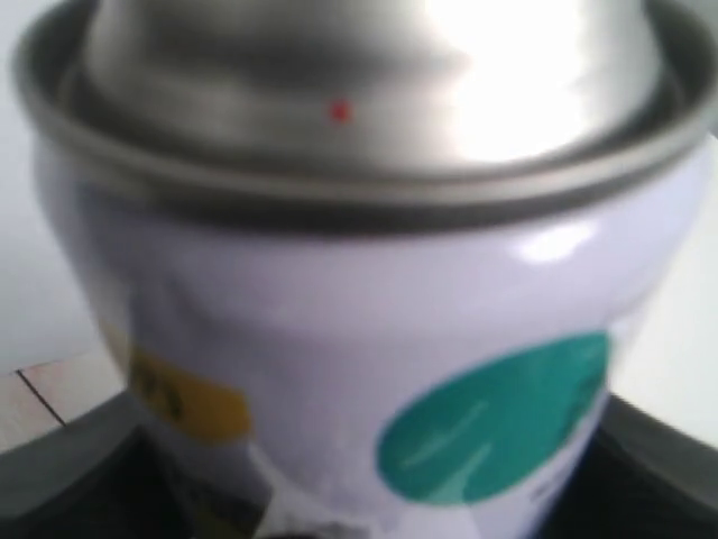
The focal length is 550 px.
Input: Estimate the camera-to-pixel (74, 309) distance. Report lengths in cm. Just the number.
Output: 22.2
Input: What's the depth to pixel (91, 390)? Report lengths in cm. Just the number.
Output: 21.2
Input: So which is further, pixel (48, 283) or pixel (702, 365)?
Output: pixel (702, 365)
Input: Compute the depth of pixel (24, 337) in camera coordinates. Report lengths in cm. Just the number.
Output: 21.2
